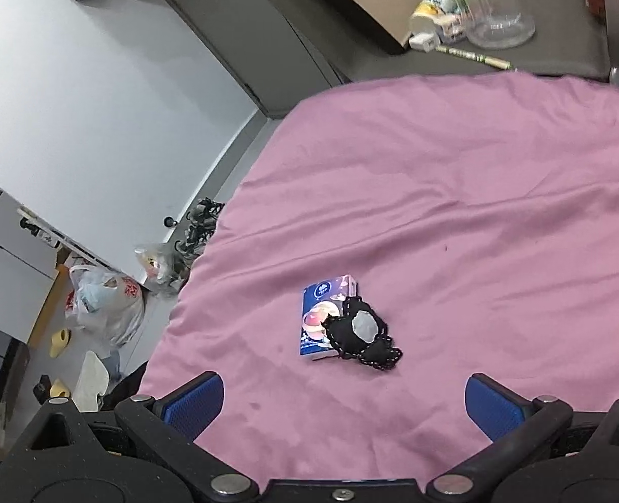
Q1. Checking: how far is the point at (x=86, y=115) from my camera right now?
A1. 1073 mm.

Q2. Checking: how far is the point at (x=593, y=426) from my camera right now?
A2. 64 mm.

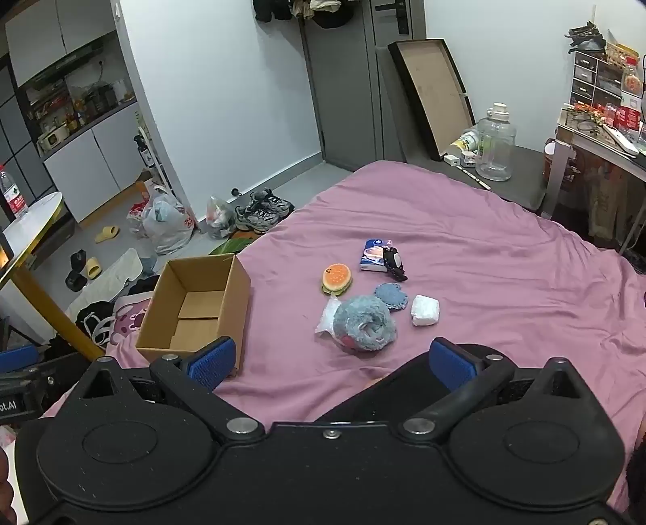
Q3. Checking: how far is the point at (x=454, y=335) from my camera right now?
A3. 422 mm.

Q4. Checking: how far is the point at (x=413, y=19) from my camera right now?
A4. 866 mm.

